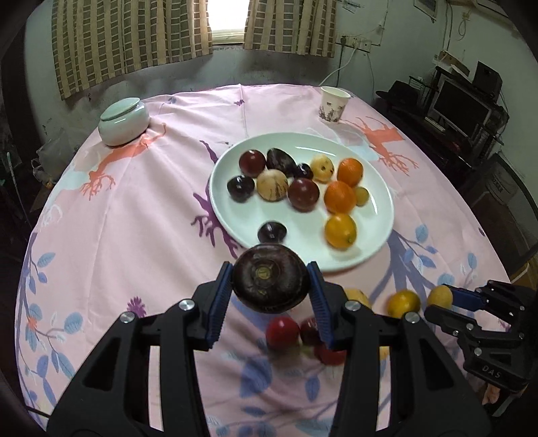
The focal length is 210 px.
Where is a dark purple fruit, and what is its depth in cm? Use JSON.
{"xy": [269, 276], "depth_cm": 10.3}
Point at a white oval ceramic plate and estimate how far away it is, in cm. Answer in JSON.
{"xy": [241, 220], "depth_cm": 24.9}
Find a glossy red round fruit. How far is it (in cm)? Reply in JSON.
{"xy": [282, 331], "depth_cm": 15.9}
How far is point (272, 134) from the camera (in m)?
0.340
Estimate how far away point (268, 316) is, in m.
0.189
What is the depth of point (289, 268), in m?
0.106
